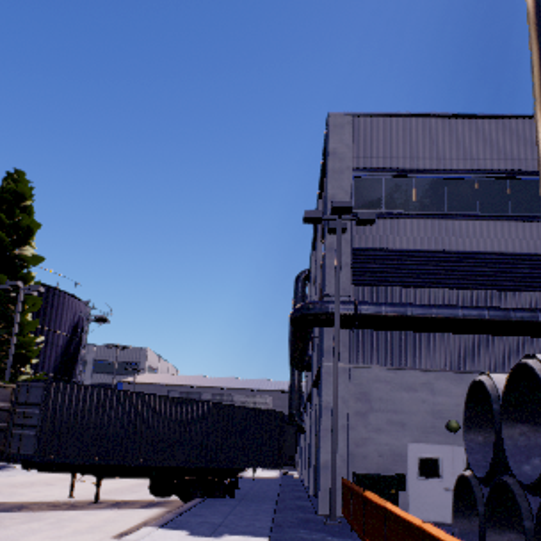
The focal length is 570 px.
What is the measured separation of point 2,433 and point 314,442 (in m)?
14.7

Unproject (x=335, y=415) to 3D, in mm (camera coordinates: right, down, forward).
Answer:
(2001, 4619, 17907)

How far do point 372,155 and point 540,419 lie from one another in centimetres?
1495

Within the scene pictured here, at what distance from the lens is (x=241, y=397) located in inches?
2611

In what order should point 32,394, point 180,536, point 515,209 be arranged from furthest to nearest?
point 515,209 > point 32,394 > point 180,536

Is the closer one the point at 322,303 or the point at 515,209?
the point at 322,303

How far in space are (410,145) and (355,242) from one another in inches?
182

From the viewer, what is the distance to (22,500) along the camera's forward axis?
58.1 feet

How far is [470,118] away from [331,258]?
800 centimetres

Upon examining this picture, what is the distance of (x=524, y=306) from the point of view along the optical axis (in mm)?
20880

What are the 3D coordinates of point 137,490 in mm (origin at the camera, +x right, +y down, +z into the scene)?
(-5946, 9849, 24545)

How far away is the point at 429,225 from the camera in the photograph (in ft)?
71.9

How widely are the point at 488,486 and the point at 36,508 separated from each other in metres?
12.9

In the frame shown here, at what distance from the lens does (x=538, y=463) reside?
30.2ft

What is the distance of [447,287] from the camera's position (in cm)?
2117

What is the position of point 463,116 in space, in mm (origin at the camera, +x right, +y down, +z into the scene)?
(7433, -5910, 23119)

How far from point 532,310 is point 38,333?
31226mm

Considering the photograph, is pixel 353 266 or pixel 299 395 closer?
pixel 353 266

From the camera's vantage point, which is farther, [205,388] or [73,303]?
[205,388]

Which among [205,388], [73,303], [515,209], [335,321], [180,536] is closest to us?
[180,536]

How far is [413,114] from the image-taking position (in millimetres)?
23082

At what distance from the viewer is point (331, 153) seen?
74.5 feet

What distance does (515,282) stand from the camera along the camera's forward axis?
21.2 metres
